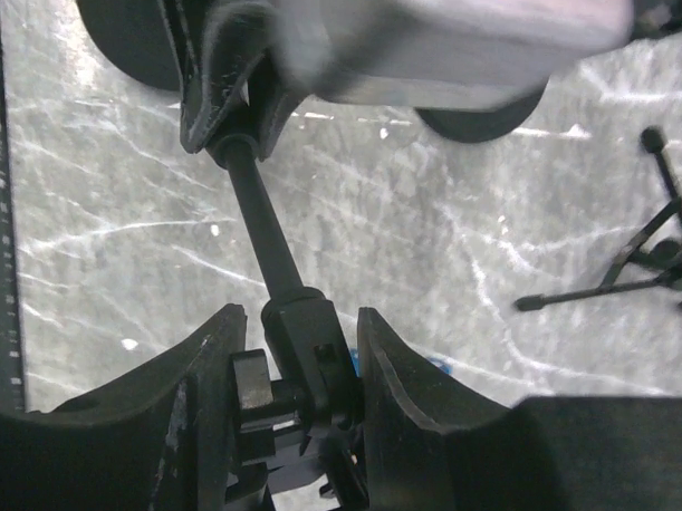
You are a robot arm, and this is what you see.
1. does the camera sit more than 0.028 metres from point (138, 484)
Yep.
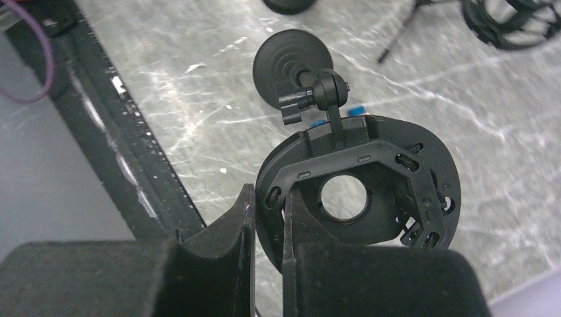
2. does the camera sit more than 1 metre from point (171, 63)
Nope.
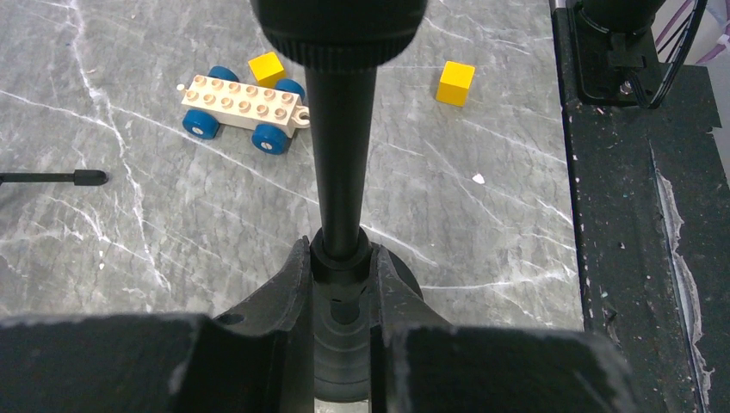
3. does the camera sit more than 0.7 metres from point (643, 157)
Nope.
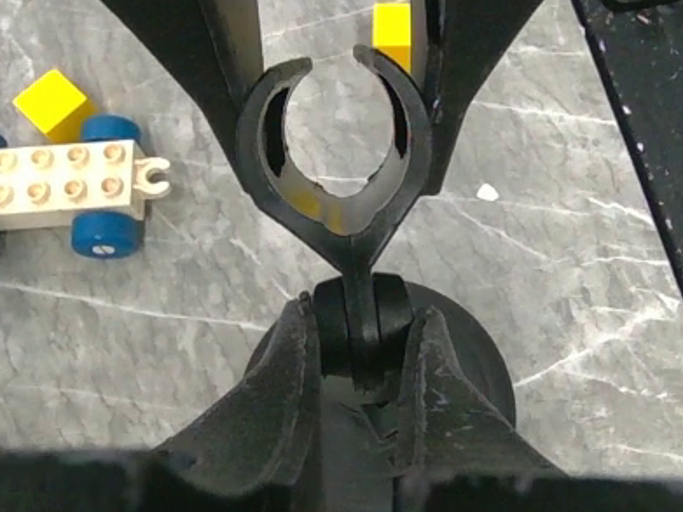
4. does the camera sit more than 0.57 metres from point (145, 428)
Nope.
